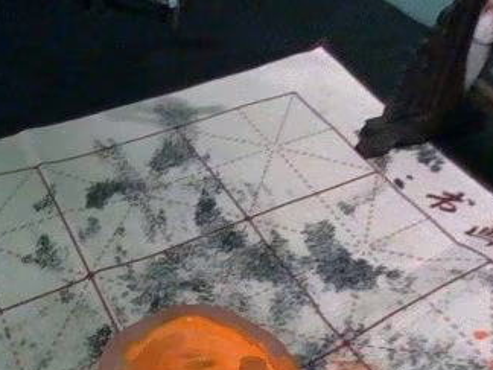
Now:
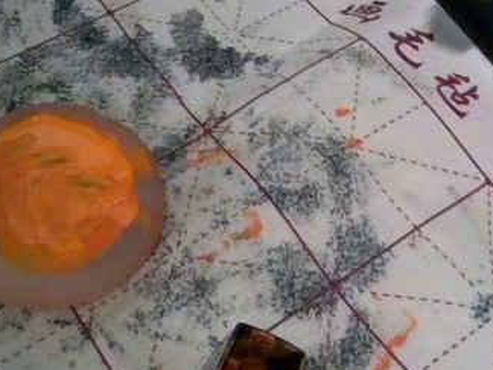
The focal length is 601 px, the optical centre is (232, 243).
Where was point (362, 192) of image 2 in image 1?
out of view
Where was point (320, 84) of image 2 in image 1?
[456, 304]
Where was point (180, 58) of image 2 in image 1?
[315, 267]
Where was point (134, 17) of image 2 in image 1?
[270, 224]
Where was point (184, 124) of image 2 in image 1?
[322, 333]
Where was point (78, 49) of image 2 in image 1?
[218, 251]
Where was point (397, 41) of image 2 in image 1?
out of view
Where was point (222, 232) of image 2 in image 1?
out of view
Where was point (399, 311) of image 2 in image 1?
out of view
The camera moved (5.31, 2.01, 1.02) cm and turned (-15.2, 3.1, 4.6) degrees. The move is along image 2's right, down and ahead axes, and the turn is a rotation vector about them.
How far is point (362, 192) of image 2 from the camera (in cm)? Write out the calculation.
Same point in image 1: out of view, so can't triangulate
Depth by eye ≈ 27.8 cm
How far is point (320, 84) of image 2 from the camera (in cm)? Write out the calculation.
Same point in image 1: (456, 304)
Lens distortion: small
Corrected for the turn = (456, 304) rotated by (15.2, -3.1, -4.6) degrees = (420, 127)
Disparity in x = 420 - 320 = 100 px
Pixels from centre = 420 - 232 = 188 px
Depth = (focal length * move right - pixels from centre * move ahead) / disparity = (601 * 5.31 - 188 * 1.02) / 100 = (3191.31 - 191.76) / 100 = 2999.55 / 100 = 30.0 cm
